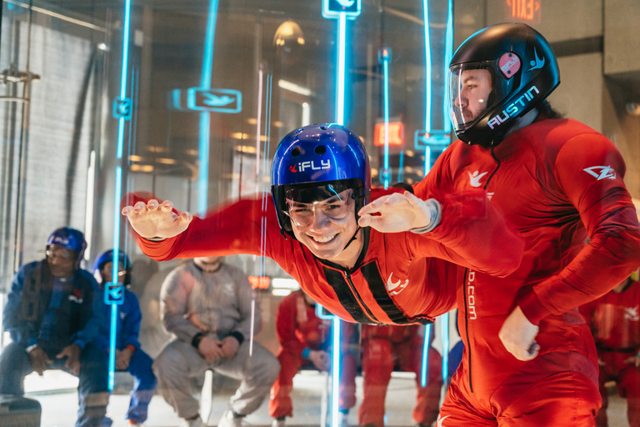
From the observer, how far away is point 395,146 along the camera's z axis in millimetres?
2268

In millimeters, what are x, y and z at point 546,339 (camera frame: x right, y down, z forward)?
(589, 327, 1304)

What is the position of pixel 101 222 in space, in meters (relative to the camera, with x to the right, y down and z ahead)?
(-1.11, 0.04, 2.54)

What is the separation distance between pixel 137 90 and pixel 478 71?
177 cm

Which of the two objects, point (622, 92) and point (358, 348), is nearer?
point (622, 92)

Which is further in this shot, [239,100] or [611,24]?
[239,100]

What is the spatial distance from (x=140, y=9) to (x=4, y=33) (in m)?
0.68

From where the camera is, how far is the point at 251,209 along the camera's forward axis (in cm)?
167

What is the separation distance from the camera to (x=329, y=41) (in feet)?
7.88

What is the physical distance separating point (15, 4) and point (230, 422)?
2339 mm

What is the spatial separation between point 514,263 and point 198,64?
1.86 m

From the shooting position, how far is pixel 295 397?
2.62m

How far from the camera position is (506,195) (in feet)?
4.40

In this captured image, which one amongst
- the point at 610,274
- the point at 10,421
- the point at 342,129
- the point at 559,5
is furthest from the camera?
the point at 10,421

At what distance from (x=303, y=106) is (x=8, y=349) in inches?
72.8

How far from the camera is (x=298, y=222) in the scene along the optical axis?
1.37m

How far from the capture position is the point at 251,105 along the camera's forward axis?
7.93 ft

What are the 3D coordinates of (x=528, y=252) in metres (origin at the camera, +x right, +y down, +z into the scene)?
(0.55, 0.10, 1.33)

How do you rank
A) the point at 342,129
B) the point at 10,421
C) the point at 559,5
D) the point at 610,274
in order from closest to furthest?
1. the point at 610,274
2. the point at 342,129
3. the point at 559,5
4. the point at 10,421

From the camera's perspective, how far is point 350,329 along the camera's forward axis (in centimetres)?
270

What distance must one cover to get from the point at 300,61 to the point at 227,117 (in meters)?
0.45

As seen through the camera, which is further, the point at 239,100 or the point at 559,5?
the point at 239,100

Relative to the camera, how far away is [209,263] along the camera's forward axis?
2.46 meters
